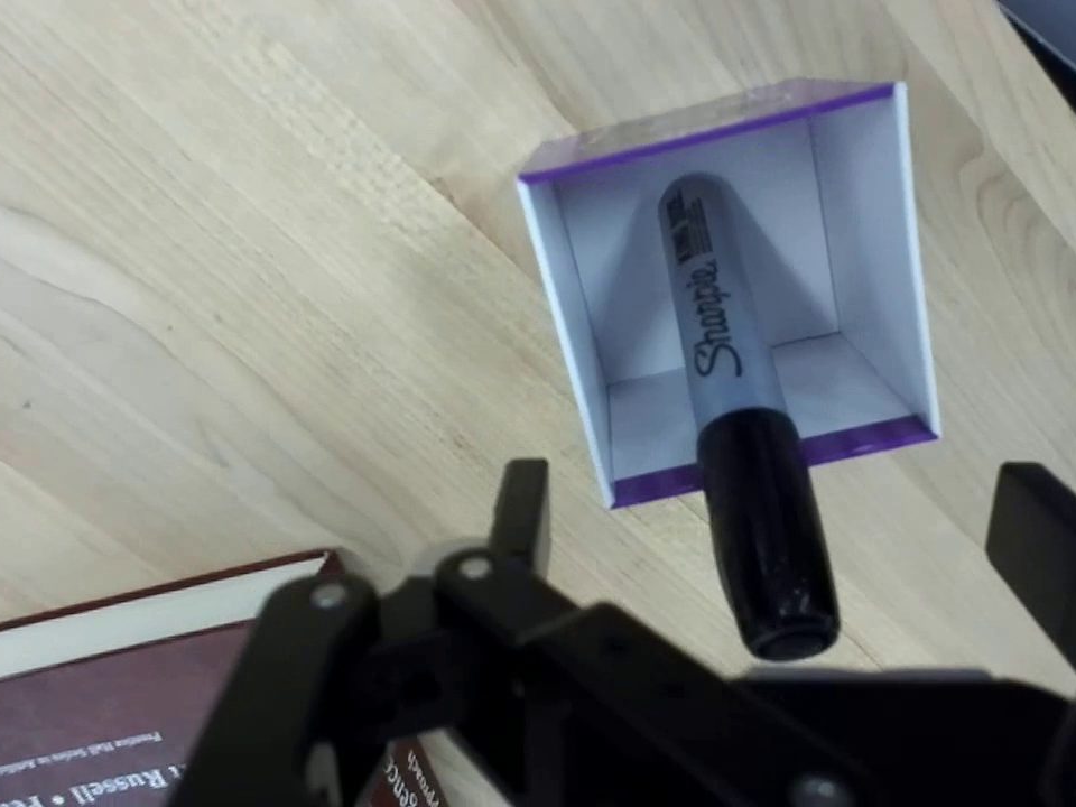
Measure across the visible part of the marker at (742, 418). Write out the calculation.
Real span ≈ 1.9 cm
Opposite edges: (699, 429), (786, 409)
Apparent span = √((786 − 699)² + (429 − 409)²) = 89 px
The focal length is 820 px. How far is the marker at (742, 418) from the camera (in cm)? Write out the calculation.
Distance from the camera = focal length × real span / apparent span = 820 × 1.9 / 89 = 17.5 cm
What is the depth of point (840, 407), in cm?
21.4
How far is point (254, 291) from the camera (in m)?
0.255
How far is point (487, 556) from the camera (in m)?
0.117
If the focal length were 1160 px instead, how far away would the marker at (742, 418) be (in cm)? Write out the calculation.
Distance from the camera = focal length × real span / apparent span = 1160 × 1.9 / 89 = 24.8 cm
